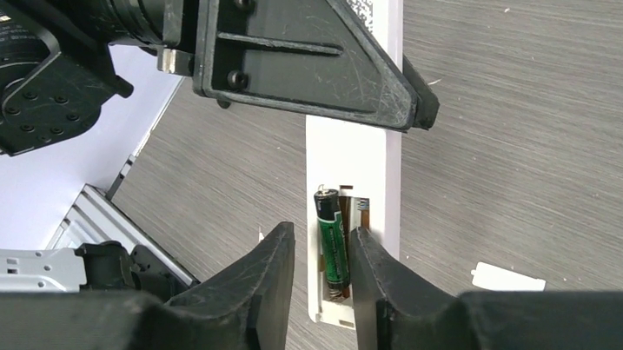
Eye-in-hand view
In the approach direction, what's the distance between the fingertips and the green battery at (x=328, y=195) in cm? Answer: 1.1 cm.
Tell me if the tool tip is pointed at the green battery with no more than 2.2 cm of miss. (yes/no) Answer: Yes.
